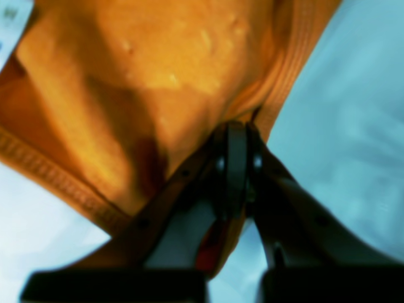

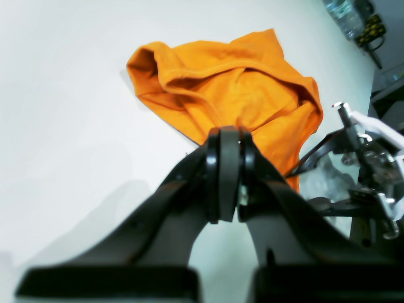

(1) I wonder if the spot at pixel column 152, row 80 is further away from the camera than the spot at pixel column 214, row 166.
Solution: yep
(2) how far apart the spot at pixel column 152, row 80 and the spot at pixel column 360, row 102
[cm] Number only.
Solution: 62.7
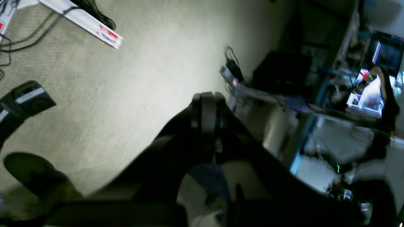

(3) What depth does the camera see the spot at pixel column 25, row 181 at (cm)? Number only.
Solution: 79.8
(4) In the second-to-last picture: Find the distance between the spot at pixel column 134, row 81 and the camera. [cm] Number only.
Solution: 23.0
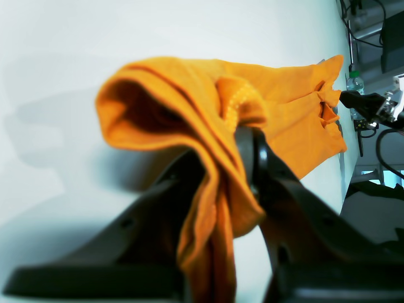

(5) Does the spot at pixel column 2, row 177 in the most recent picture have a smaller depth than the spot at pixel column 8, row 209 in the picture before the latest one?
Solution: yep
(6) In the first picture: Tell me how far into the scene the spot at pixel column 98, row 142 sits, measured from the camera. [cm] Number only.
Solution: 12.2
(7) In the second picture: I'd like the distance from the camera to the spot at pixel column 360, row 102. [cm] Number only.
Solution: 60.9
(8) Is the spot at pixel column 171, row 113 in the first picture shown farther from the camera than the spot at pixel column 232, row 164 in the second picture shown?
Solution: yep
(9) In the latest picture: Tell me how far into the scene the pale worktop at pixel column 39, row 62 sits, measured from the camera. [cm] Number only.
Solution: 11.9
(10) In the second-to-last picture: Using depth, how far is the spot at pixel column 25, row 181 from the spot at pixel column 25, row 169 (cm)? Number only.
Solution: 6.5
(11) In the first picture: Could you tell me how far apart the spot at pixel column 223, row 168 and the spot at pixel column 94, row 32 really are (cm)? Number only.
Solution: 9.4
